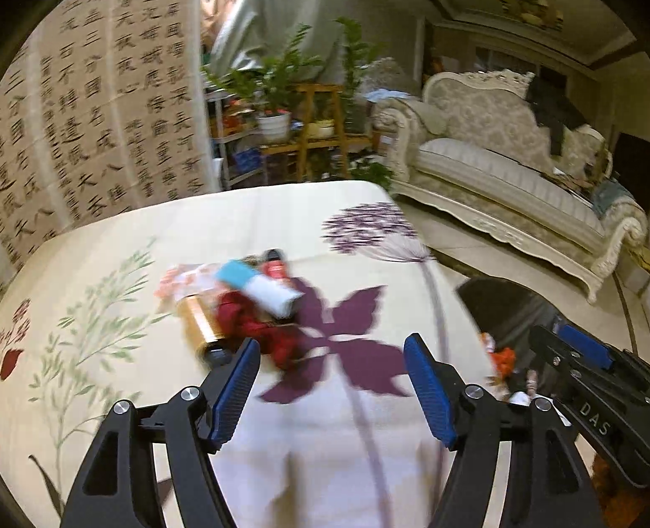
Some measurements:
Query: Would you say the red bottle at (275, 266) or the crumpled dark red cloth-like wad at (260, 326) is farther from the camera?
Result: red bottle
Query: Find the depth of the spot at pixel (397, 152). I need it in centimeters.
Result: 141.7
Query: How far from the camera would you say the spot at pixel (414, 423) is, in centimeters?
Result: 12.9
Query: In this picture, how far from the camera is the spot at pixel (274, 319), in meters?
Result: 0.171
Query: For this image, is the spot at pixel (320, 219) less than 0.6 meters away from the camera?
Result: yes
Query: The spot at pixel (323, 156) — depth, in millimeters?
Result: 1255
